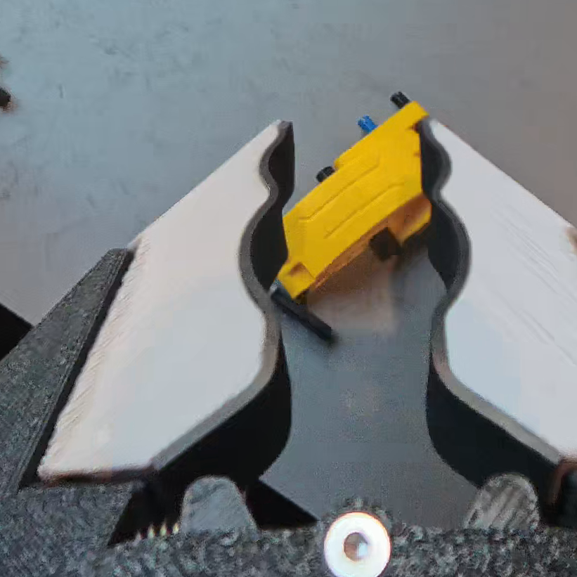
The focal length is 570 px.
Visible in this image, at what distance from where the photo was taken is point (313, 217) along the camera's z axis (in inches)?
7.50

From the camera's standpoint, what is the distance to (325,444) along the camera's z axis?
190 mm

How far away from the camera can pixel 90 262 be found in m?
0.225

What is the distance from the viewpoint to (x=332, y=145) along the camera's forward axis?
8.21 inches

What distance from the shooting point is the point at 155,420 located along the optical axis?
0.241 feet

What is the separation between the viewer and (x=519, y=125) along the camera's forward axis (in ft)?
0.627

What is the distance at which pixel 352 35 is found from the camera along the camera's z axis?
0.216m

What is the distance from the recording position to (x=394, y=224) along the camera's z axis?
19.0cm

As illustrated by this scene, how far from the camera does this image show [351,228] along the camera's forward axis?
18.5 cm
